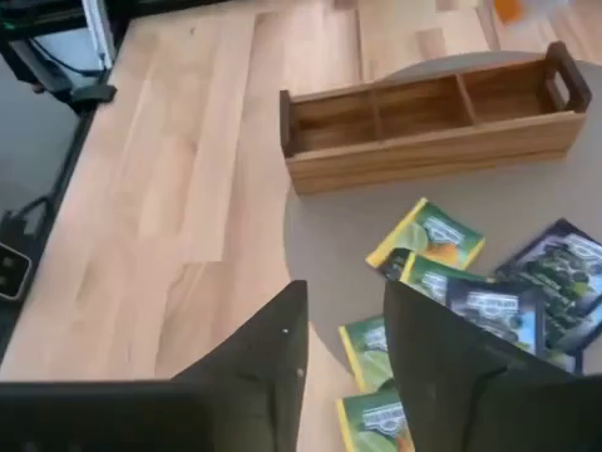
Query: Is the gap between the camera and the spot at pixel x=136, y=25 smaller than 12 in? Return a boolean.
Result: false
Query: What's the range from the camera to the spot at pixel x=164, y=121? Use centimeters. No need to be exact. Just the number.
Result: 48
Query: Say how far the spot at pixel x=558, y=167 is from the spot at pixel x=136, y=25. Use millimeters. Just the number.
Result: 586
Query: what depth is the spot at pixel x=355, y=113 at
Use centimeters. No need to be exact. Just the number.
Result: 39
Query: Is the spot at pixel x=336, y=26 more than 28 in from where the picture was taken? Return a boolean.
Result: false
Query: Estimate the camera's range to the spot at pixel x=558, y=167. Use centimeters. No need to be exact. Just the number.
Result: 34
